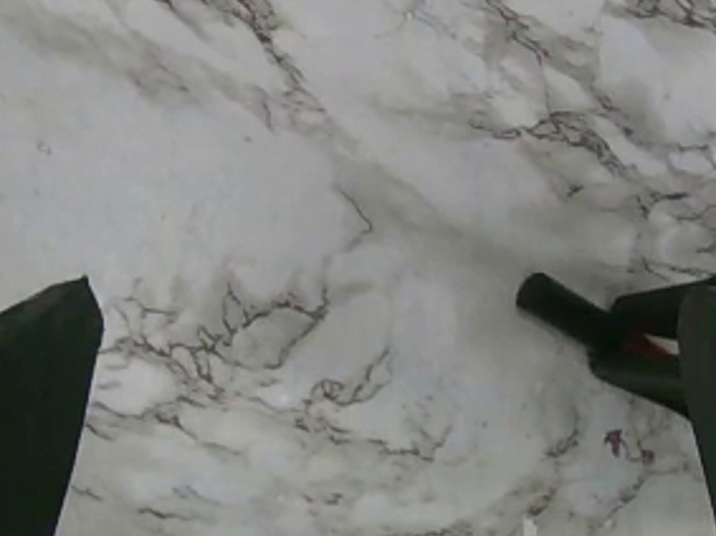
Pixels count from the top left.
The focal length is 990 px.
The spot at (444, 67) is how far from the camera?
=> 31 cm
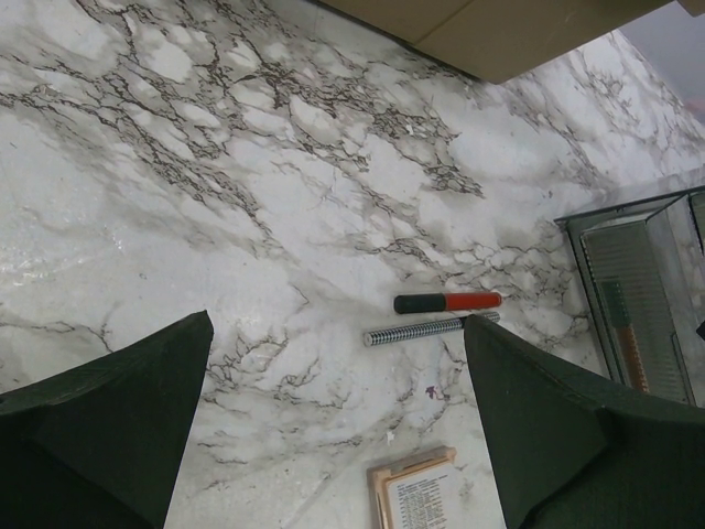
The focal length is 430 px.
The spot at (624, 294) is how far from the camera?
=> 33 cm
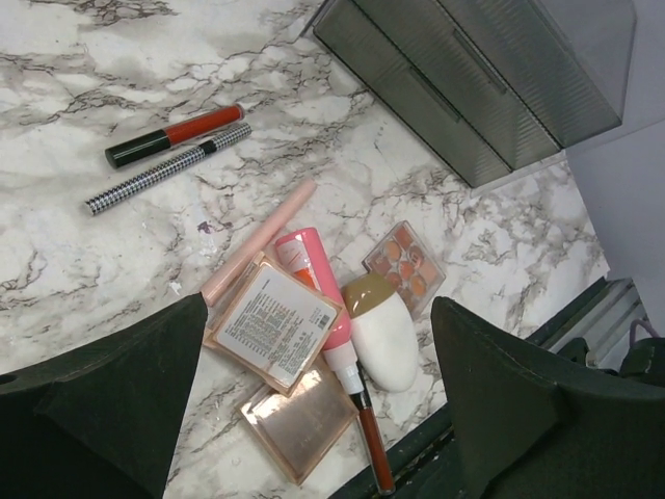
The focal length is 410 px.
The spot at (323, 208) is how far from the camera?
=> 34 cm
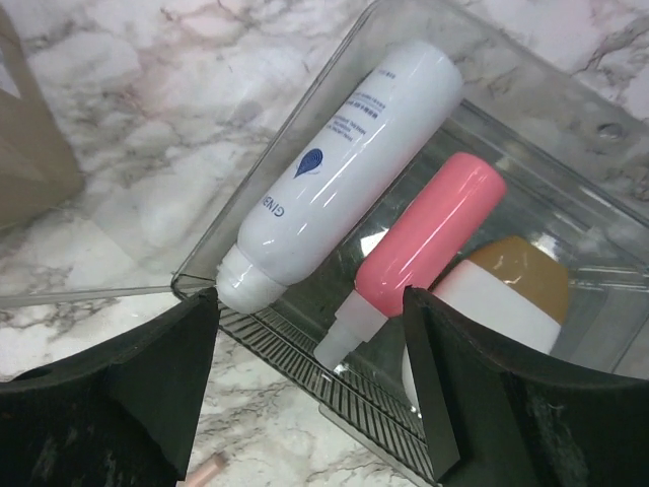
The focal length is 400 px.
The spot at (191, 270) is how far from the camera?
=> 19 cm
